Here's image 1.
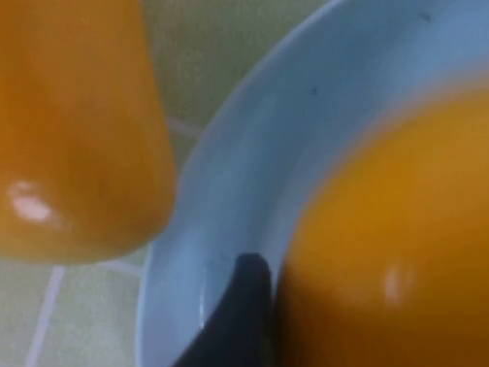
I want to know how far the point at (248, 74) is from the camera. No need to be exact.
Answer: I'd estimate 15 cm.
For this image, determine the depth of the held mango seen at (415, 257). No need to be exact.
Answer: It's roughly 8 cm from the lens.
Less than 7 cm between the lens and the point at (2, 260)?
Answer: no
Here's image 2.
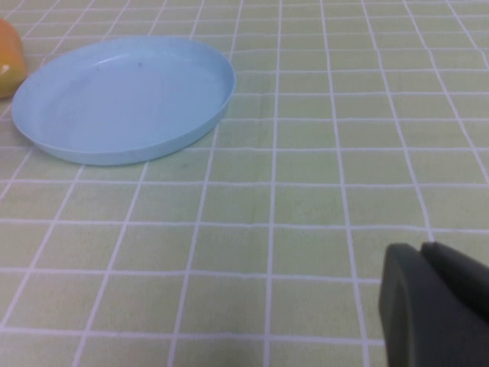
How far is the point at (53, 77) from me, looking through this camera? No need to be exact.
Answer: 45 cm.
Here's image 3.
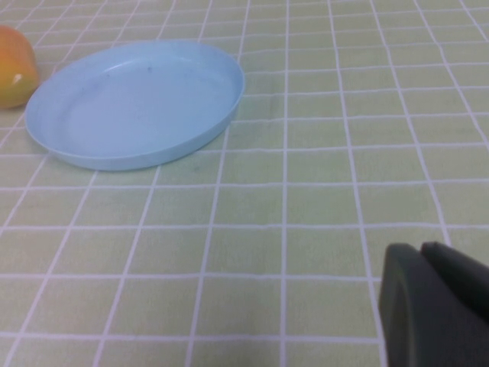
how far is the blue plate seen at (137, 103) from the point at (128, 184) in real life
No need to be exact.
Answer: It comes to 12 cm.
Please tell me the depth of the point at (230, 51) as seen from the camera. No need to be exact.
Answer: Somewhere near 51 cm.
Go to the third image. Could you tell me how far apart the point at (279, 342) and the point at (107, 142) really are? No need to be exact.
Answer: approx 24 cm
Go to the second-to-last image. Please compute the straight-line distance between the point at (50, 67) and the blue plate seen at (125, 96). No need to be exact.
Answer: About 8 cm.
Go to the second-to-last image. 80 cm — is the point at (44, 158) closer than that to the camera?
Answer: yes
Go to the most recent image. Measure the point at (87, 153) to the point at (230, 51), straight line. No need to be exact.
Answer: Straight line: 21 cm.
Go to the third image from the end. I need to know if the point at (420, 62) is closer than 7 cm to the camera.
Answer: no
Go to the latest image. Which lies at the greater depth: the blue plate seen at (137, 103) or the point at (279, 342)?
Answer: The farther one is the blue plate seen at (137, 103).
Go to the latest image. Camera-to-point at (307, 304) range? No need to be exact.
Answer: About 26 cm.
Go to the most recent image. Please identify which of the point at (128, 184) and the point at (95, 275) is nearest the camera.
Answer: That's the point at (95, 275).
